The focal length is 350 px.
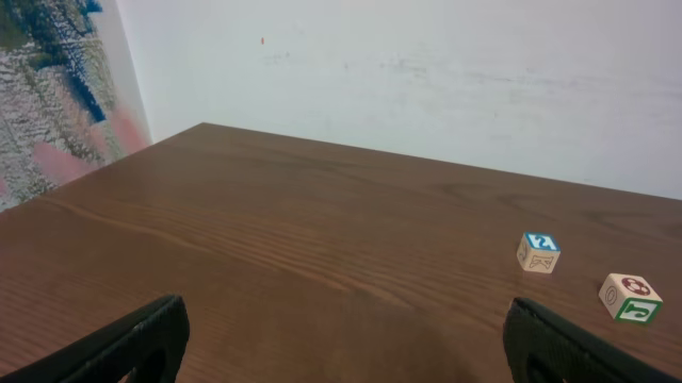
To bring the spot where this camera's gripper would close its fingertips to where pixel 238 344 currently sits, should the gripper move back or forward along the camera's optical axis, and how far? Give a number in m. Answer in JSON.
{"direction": "forward", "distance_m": 0.187}

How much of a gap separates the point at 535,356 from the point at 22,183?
0.876 metres

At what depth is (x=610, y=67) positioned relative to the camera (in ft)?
1.612

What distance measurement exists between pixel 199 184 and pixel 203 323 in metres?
0.264

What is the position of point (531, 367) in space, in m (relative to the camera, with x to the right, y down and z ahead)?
(0.045, 0.043, 0.083)

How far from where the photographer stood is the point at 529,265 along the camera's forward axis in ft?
1.192

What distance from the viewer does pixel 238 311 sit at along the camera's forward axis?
1.022 feet

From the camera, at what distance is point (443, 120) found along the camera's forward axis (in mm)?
605

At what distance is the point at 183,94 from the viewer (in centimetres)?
77.9

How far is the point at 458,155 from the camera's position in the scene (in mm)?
623

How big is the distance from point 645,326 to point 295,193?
0.407 metres

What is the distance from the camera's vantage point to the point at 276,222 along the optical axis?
17.03 inches

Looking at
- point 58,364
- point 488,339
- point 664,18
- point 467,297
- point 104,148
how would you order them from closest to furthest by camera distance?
point 58,364 < point 488,339 < point 467,297 < point 664,18 < point 104,148

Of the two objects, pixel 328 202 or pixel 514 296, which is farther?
pixel 328 202

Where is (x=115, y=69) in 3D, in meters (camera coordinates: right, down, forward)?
(-0.513, -0.275, 0.769)

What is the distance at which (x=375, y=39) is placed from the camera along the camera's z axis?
1.923 ft

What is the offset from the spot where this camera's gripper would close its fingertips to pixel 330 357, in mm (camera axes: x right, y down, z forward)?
(-9, 99, 179)

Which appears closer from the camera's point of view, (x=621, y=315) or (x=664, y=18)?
(x=621, y=315)

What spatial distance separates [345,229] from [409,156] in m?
0.249

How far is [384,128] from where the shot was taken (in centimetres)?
64.9

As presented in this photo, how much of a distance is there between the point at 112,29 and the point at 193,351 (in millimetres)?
774

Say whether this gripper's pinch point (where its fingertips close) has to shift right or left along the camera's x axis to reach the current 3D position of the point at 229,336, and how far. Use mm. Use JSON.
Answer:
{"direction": "left", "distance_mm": 95}

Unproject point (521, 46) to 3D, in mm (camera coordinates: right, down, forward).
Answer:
(267, -220, 517)

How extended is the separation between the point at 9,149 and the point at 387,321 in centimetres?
74.5

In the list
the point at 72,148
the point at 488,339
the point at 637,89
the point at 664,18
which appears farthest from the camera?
the point at 72,148

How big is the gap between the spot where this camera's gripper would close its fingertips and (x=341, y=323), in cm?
22.2

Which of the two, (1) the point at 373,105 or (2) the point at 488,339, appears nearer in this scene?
(2) the point at 488,339
